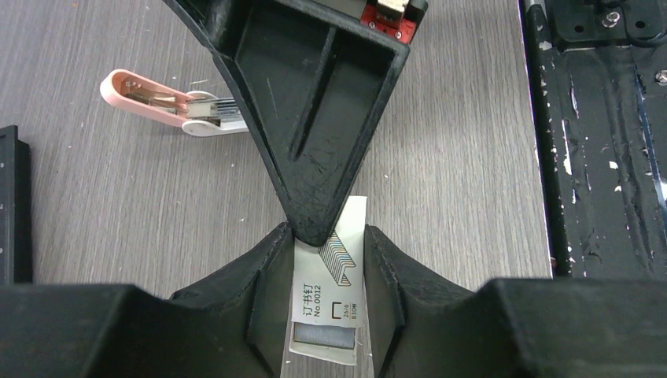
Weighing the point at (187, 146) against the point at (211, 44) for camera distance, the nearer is the point at (211, 44).
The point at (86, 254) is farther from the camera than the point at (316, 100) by 145 mm.
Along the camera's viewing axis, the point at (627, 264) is 214 mm out.
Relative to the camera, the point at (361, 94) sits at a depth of 117 mm.
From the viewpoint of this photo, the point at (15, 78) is 316 mm away.
